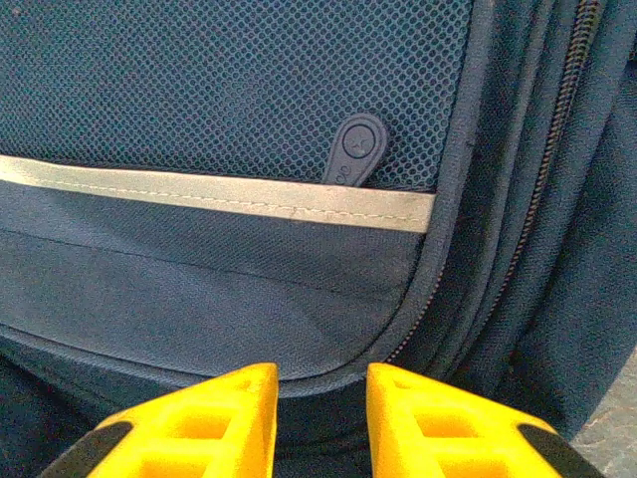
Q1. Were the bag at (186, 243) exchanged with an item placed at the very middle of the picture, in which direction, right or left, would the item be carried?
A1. left

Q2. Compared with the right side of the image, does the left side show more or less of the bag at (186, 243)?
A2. more

